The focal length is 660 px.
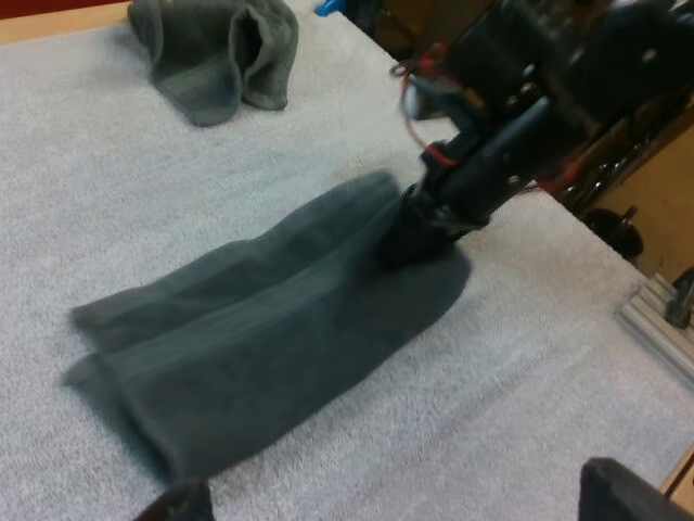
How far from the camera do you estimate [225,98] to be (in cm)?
60.0

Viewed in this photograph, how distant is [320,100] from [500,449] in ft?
1.245

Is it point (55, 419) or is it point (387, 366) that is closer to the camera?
point (55, 419)

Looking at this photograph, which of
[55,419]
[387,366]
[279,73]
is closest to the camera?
[55,419]

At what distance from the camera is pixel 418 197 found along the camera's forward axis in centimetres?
47.2

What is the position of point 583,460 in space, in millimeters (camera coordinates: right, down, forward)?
(169, 142, 503)

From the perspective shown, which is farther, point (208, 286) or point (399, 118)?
point (399, 118)

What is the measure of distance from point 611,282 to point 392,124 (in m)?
0.268

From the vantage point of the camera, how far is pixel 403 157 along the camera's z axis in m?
0.654

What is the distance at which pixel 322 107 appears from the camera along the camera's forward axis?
2.160 ft

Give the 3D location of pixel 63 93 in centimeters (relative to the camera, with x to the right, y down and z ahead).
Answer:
(-24.6, -14.8, 55.1)

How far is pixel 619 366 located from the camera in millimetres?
577

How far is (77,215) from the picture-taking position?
1.592 ft

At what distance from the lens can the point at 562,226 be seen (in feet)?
2.202

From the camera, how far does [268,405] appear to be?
0.441 m

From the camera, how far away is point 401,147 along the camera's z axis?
0.663 meters

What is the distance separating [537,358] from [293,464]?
0.233m

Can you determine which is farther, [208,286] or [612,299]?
[612,299]

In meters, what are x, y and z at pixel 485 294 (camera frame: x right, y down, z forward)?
(0.109, 0.020, 0.576)

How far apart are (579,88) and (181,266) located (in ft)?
0.973

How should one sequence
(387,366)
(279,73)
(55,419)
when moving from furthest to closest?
(279,73), (387,366), (55,419)

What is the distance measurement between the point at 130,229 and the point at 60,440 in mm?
167

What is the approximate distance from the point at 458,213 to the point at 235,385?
0.627 feet
